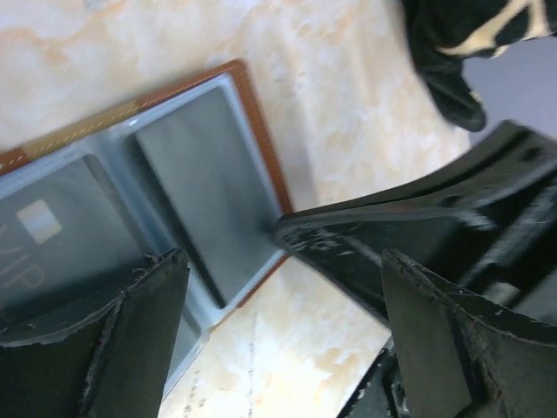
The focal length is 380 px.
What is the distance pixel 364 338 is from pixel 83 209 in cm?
22.9

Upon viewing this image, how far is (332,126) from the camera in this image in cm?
25.5

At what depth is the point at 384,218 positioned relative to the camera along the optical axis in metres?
0.161

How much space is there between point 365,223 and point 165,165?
8.8 centimetres

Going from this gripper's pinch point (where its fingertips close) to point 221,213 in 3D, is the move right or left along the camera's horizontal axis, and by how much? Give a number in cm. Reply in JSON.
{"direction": "left", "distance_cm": 2.7}

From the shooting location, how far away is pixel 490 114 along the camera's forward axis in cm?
53.4

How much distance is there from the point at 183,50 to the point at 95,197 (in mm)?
81

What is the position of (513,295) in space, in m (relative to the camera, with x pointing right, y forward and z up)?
(0.091, 0.143, -0.033)

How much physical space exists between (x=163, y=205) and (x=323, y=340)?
0.494ft

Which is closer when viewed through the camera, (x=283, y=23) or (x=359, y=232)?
(x=359, y=232)

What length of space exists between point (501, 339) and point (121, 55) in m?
0.154

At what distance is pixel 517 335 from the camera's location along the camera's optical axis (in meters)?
0.066

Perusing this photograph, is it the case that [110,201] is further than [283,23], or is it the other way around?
[283,23]

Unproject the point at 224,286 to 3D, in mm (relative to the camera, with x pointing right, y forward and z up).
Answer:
(-24, 168, -35)

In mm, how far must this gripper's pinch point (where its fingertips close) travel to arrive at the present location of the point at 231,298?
39

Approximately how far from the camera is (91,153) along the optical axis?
126 mm

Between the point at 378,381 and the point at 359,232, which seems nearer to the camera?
the point at 359,232

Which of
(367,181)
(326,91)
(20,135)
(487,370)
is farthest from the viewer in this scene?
(367,181)

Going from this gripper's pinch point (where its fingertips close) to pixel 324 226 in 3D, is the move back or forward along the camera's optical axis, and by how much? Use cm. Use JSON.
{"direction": "forward", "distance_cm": 2.3}

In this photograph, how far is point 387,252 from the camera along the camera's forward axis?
0.140 meters

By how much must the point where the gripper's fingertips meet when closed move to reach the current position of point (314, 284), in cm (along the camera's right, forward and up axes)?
(2.1, 8.9, -2.8)

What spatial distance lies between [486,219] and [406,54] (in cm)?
25.4

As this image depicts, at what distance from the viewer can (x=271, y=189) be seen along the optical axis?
0.194 m

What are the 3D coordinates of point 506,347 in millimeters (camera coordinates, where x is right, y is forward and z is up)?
(40, 64, -24)

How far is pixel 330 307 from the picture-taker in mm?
250

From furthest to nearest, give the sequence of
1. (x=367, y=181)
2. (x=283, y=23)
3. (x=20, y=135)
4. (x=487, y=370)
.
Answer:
1. (x=367, y=181)
2. (x=283, y=23)
3. (x=20, y=135)
4. (x=487, y=370)

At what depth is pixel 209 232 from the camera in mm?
162
